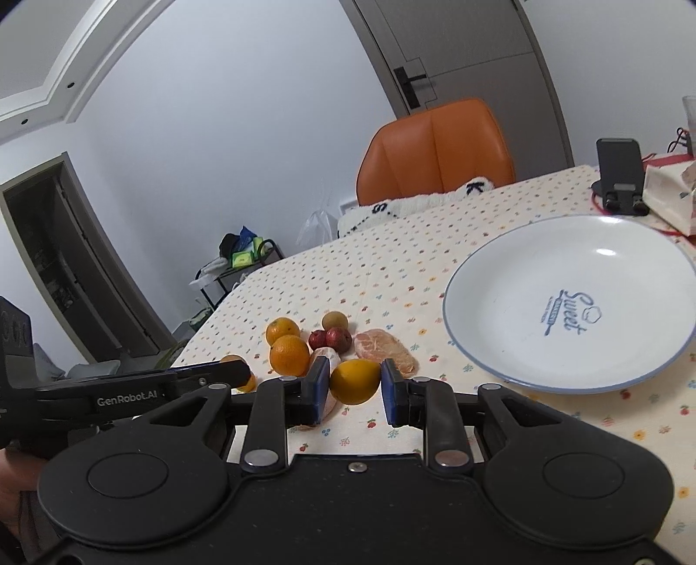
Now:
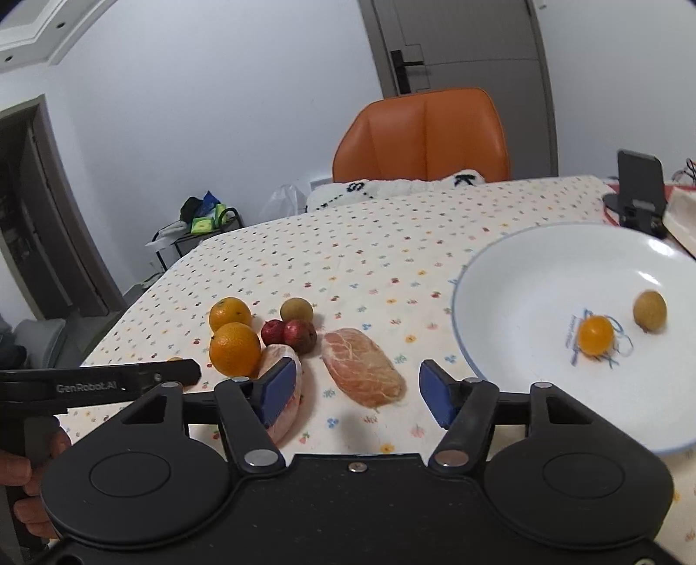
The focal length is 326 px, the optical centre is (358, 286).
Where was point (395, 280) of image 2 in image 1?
[411, 288]
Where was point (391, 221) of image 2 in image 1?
[408, 238]
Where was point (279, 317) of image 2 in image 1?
[322, 328]
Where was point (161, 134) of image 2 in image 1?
[190, 177]
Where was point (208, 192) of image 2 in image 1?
[243, 227]
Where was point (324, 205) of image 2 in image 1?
[354, 229]
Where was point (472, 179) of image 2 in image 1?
[482, 186]
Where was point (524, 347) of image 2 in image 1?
[507, 326]
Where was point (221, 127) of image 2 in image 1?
[246, 164]
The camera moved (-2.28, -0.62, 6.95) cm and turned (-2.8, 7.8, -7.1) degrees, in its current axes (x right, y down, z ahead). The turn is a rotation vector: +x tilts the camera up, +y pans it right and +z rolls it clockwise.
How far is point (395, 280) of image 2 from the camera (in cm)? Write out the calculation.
Same point in image 1: (411, 288)
Lens distortion: small
Without the rotation = (411, 288) rotated by (2.8, -7.8, 7.1) degrees = (367, 276)
Parallax in x = 367 − 395 = -28 px
Pixels from centre = 367 − 358 = 9 px
Depth = (focal length × move right − pixels from centre × move ahead) / parallax = (326 × (-2.28) − 9 × 6.95) / (-28) = (-743.28 − 62.55) / (-28) = -805.83 / (-28) = 28.8 cm
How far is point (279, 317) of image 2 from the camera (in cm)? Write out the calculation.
Same point in image 1: (322, 328)
Lens distortion: small
Without the rotation = (322, 328) rotated by (2.8, -7.8, 7.1) degrees = (272, 305)
Parallax in y = 305 − 317 = -12 px
Pixels from centre = 305 − 286 = 19 px
Depth = (focal length × move down − pixels from centre × move ahead) / parallax = (326 × (-0.62) − 19 × 6.95) / (-12) = (-202.12 − 132.05) / (-12) = -334.17 / (-12) = 27.8 cm
